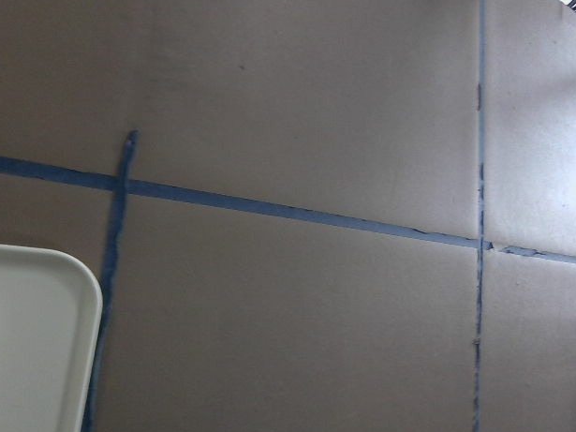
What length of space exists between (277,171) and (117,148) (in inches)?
5.25

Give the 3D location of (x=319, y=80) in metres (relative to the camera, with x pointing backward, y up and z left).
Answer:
(-0.410, 0.128, -0.030)

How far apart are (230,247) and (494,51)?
0.468 meters

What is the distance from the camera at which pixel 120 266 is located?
29.8 centimetres

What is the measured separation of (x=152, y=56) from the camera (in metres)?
0.316

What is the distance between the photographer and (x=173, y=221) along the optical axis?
12.66 inches

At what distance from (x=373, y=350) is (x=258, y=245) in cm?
16.9

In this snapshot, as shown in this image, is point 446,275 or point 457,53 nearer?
point 446,275

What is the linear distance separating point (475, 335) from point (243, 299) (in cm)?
33.5

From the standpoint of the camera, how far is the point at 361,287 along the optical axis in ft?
1.412

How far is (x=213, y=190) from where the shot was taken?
34.1 centimetres

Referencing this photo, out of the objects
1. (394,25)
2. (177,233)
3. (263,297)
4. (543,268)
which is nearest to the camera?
(177,233)

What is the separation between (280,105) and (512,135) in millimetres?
373

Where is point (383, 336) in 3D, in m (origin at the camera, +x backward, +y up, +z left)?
(-0.442, -0.123, -0.097)

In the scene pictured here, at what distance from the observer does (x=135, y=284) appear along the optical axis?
0.996ft

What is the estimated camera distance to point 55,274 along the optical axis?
0.902 ft

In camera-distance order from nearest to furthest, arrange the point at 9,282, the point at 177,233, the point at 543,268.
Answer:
1. the point at 9,282
2. the point at 177,233
3. the point at 543,268

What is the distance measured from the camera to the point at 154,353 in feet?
1.017

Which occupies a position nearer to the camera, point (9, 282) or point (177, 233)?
point (9, 282)

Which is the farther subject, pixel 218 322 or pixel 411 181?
pixel 411 181

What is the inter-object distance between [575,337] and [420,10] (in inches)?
20.10

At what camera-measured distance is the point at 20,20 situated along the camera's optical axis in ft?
0.880

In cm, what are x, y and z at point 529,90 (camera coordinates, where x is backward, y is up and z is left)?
(-62.3, 18.1, -34.7)
